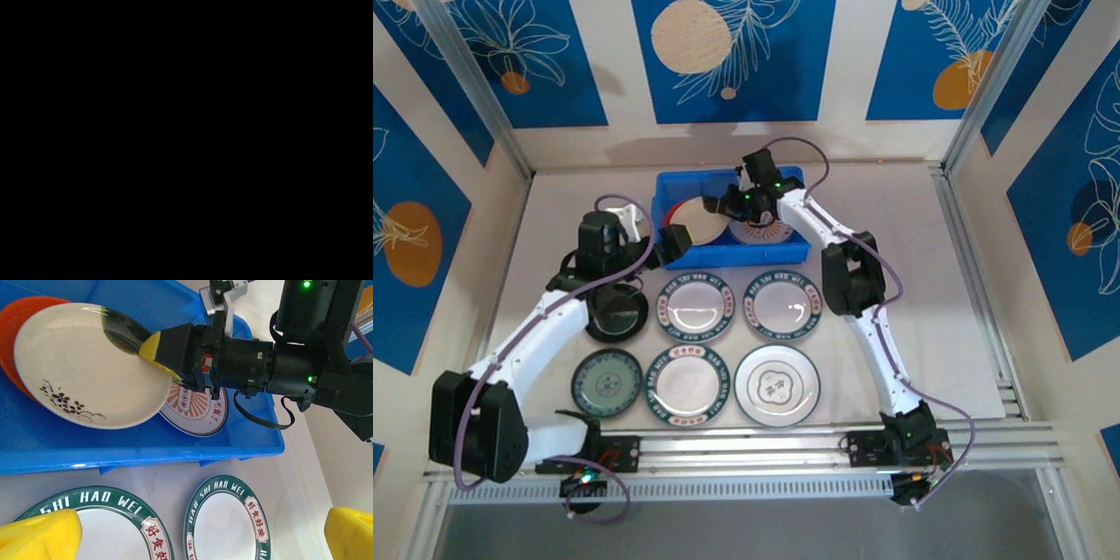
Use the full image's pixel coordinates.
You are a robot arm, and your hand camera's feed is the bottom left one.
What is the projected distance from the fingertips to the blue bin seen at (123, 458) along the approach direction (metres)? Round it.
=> 0.09 m
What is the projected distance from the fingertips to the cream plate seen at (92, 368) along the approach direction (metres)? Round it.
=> 0.20 m
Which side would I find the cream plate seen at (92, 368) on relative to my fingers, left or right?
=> left
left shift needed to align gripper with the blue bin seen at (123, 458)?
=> yes
